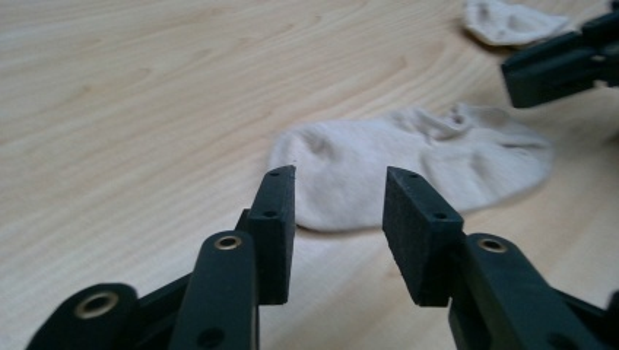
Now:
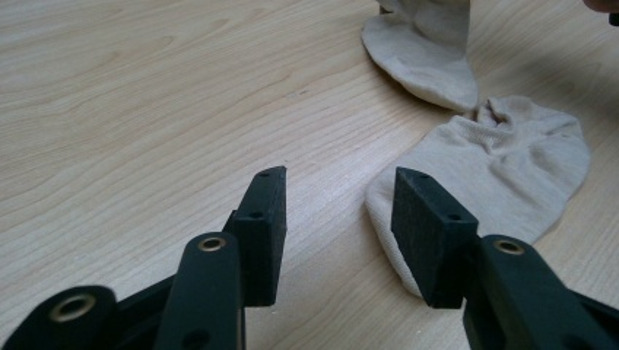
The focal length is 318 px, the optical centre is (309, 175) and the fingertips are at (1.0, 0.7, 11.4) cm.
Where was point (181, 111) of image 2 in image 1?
[149, 154]
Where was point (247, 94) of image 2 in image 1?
[223, 133]
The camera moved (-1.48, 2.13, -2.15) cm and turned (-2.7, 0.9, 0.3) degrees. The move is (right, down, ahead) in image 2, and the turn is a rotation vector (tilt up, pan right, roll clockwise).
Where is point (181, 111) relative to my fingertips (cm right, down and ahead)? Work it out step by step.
In image 1: (149, 154)
Lens distortion: small
Without the rotation = (149, 154) rotated by (2.7, -0.9, -0.3) degrees = (142, 140)
Parallax in x = 142 − 181 = -39 px
Pixels from centre = 142 − 309 = -167 px
Depth = (focal length × move right − pixels from centre × move ahead) ÷ parallax = (318 × (-1.48) − (-167) × (-2.15)) ÷ (-39) = (-470.64 − 359.05) ÷ (-39) = -829.69 ÷ (-39) = 21.3 cm
Right of the camera = (x − centre x) × depth ÷ focal length = (181 − 309) × 21.3 ÷ 318 = -8.6 cm
Down from the camera = (y − centre y) × depth ÷ focal length = (111 − 175) × 21.3 ÷ 318 = -4.3 cm
Offset = (right, down, depth) − fingertips = (-8.6, -4.3, 21.3) − (1.0, 0.7, 11.4) = (-9.6, -5.0, 9.9) cm
Between the fingers? no
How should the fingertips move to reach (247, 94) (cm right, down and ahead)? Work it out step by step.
In image 1: (223, 133)
Lens distortion: small
Without the rotation = (223, 133) rotated by (2.7, -0.9, -0.3) degrees = (217, 118)
Parallax in x = 217 − 247 = -30 px
Pixels from centre = 217 − 309 = -92 px
Depth = (focal length × move right − pixels from centre × move ahead) ÷ parallax = (318 × (-1.48) − (-92) × (-2.15)) ÷ (-30) = (-470.64 − 197.8) ÷ (-30) = -668.44 ÷ (-30) = 22.3 cm
Right of the camera = (x − centre x) × depth ÷ focal length = (247 − 309) × 22.3 ÷ 318 = -4.3 cm
Down from the camera = (y − centre y) × depth ÷ focal length = (94 − 175) × 22.3 ÷ 318 = -5.7 cm
Offset = (right, down, depth) − fingertips = (-4.3, -5.7, 22.3) − (1.0, 0.7, 11.4) = (-5.3, -6.4, 10.9) cm
Between the fingers? no
